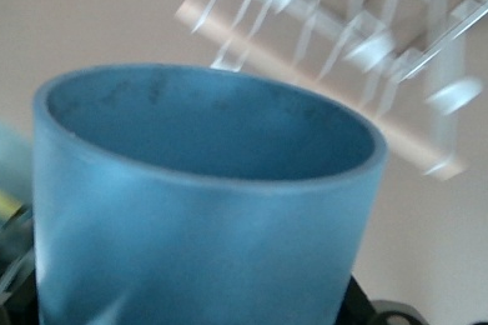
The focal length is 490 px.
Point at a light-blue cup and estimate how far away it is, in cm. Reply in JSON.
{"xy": [202, 203], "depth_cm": 9.1}
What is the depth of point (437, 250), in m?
0.766
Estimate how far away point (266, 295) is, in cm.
10.3
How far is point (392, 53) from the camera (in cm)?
53.3
